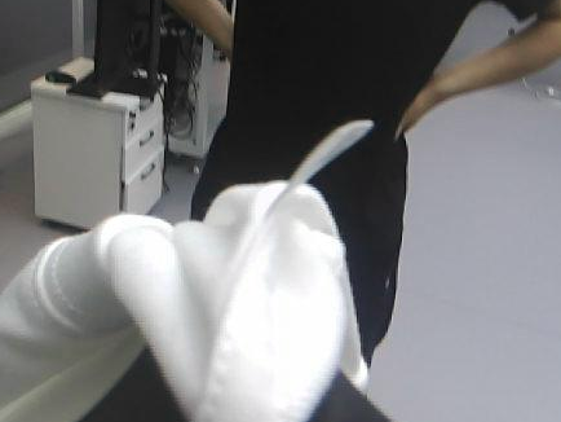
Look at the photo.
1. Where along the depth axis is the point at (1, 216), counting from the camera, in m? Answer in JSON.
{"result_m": 2.700}
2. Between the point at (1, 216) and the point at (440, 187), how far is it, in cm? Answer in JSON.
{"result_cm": 222.1}
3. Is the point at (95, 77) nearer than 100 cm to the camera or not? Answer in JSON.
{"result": false}
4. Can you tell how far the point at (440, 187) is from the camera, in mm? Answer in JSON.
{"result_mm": 3519}
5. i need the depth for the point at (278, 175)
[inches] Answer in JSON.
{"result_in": 45.1}
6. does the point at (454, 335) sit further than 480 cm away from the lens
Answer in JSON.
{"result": false}
